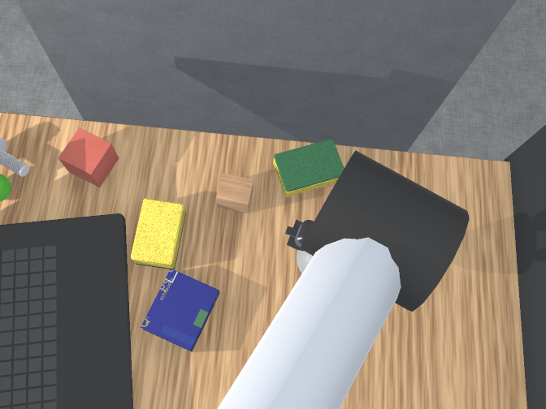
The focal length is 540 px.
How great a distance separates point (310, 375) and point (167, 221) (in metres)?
0.479

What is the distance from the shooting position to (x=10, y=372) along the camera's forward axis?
2.328 feet

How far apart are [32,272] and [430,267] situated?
1.941 feet

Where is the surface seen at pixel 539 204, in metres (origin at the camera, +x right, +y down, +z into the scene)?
(0.375, -0.001, 0.770)

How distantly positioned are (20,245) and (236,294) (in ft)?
1.019

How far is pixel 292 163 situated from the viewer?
813mm

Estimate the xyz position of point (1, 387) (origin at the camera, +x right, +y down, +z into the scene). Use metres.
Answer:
(-0.352, 0.237, 0.703)

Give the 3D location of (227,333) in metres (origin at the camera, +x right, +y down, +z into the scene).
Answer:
(-0.064, 0.180, 0.756)

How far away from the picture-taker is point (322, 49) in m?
1.117

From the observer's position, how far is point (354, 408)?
73.6 centimetres

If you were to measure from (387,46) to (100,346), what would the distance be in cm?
77.7

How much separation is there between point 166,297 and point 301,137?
2.824ft

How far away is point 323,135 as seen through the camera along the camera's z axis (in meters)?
1.490

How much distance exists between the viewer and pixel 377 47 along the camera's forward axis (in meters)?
1.099

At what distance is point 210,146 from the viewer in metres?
0.845

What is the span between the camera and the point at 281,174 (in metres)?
0.806

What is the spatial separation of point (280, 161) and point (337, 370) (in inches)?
20.14

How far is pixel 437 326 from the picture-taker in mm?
779
